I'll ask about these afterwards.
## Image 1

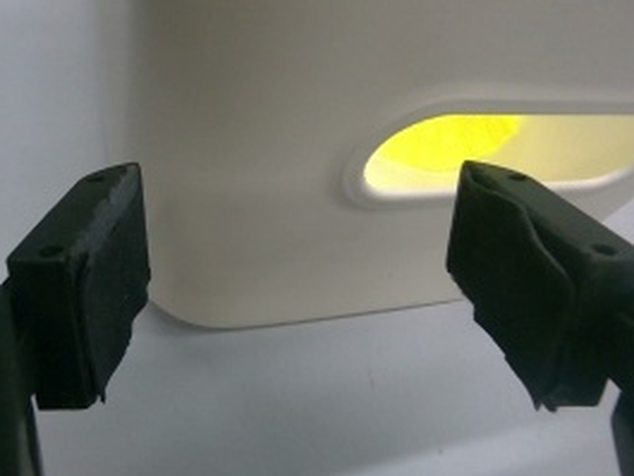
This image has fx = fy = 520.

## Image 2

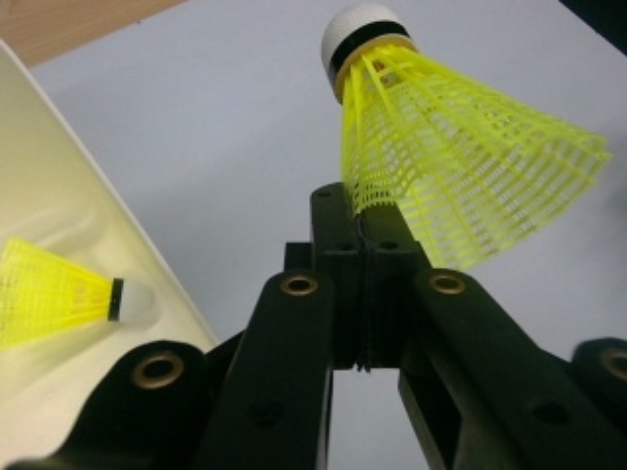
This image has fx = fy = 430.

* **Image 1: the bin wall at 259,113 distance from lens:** 0.09 meters
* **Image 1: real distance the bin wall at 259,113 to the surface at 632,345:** 0.07 meters
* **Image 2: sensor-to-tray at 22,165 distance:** 0.24 meters
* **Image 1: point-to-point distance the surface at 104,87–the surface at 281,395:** 0.16 meters
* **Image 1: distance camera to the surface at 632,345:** 0.08 meters
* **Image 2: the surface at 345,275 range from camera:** 0.09 meters
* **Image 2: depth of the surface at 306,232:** 0.32 meters
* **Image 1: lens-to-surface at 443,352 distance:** 0.21 meters
